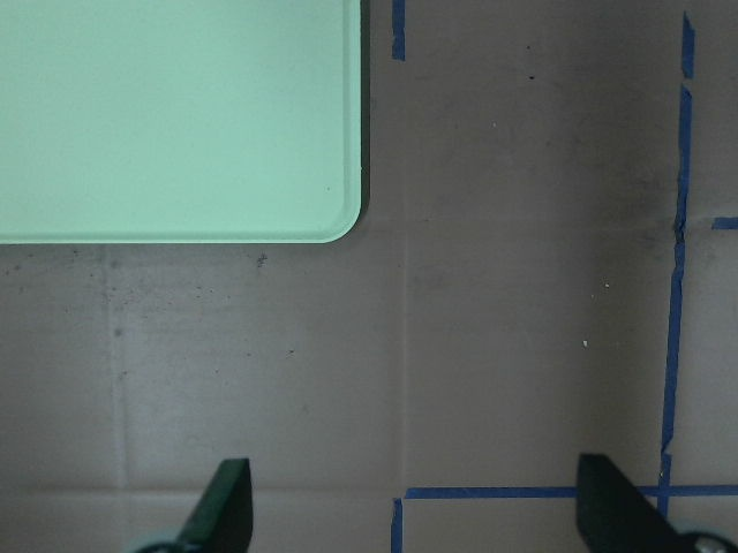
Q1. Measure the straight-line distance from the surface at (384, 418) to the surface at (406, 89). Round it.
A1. 28cm

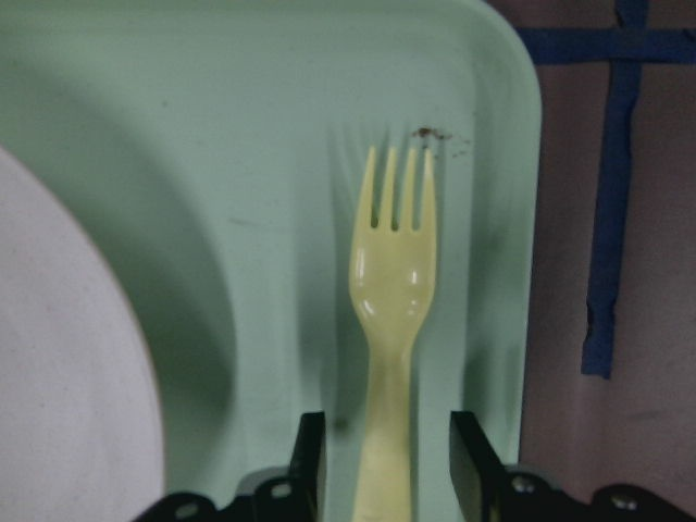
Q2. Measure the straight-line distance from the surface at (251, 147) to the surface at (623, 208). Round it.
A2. 12cm

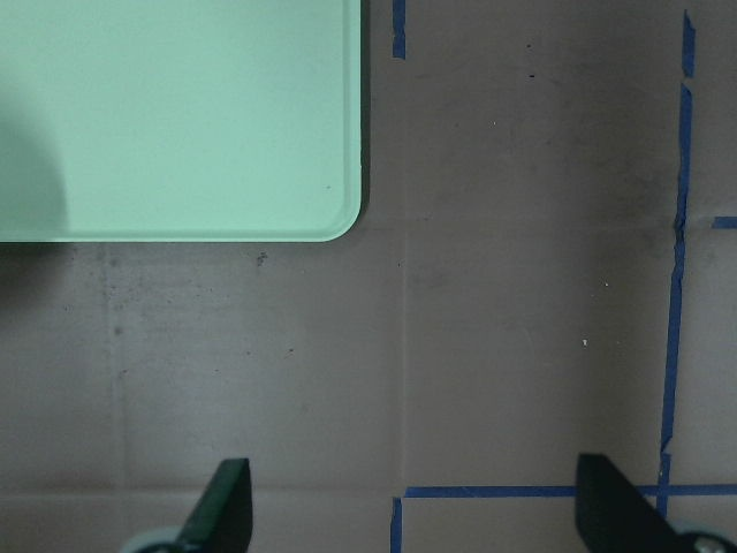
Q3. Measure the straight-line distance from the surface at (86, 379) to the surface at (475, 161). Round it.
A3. 37cm

